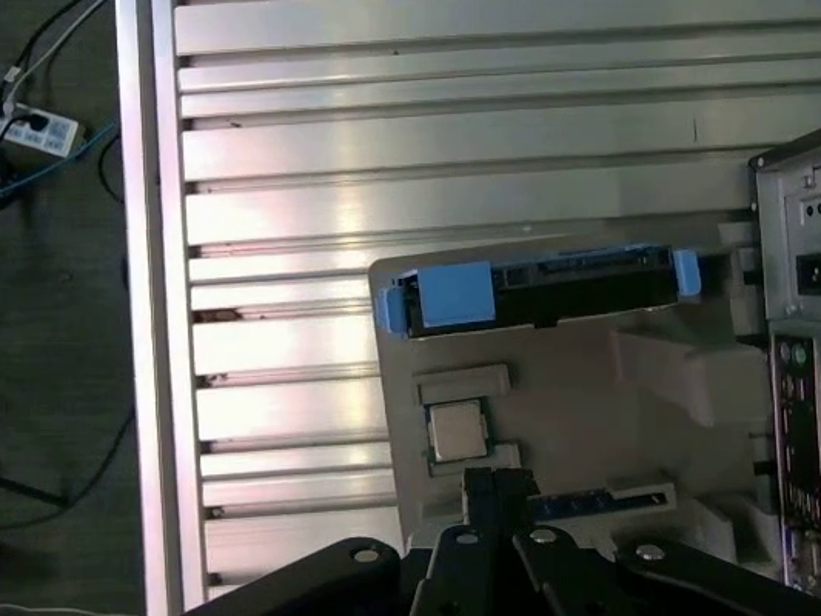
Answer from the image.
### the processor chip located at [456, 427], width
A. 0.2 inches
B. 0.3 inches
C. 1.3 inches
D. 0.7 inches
C. 1.3 inches

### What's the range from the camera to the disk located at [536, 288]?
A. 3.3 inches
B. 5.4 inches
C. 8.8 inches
C. 8.8 inches

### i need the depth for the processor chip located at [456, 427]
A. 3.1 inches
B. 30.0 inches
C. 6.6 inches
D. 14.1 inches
D. 14.1 inches

